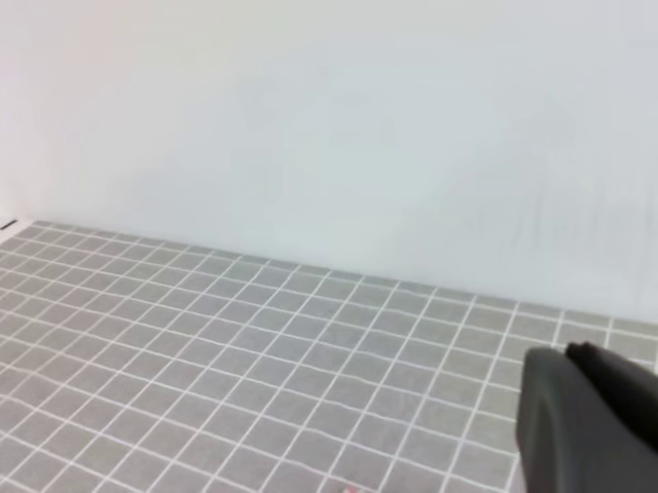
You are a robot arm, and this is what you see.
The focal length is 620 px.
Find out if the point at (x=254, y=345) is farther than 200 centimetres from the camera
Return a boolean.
false
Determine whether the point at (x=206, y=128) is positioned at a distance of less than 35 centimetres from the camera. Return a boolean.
false
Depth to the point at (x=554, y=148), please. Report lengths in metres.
0.55 metres
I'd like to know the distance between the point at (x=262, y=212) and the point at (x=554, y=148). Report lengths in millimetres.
341 millimetres
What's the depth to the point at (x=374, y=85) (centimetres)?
60 centimetres
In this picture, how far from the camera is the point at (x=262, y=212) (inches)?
30 inches
